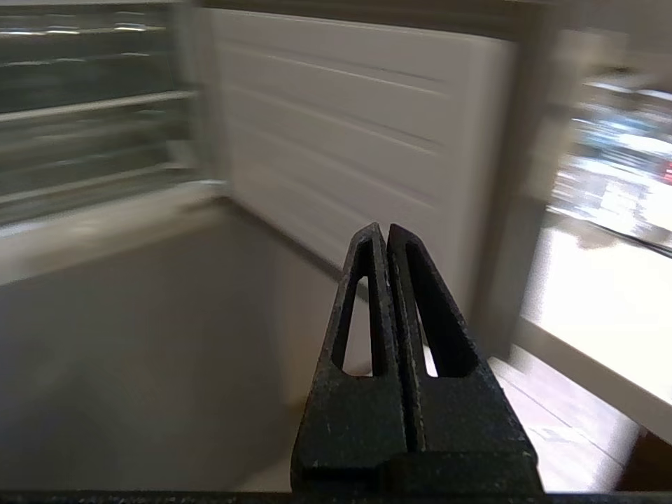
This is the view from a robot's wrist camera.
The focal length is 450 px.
depth of point [630, 311]:
45 cm
estimated depth of point [555, 92]:
29 cm
lens-to-point [485, 269] distance:
38 cm
more distant: point [483, 244] or point [548, 118]:
Point [483, 244]
further back: point [190, 206] or point [617, 267]:
Point [190, 206]
